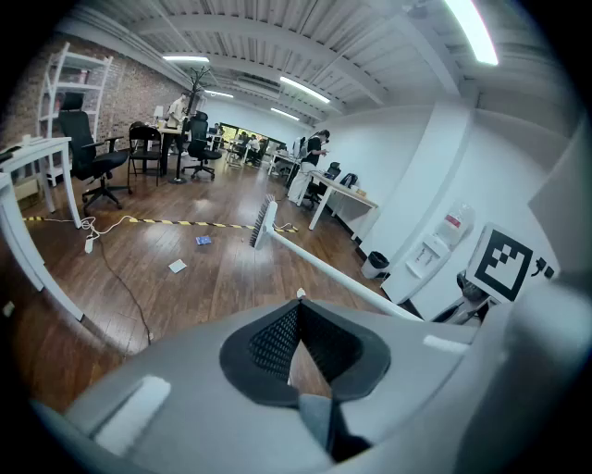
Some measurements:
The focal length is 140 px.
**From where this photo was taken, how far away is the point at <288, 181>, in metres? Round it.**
3.99 m

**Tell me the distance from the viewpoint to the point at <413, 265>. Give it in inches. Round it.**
48 in

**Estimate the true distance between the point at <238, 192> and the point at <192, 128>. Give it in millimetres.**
1481 mm

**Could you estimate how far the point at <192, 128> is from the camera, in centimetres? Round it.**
176 cm

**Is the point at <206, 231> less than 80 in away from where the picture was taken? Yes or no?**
yes

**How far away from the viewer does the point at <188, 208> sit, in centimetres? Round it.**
134 cm

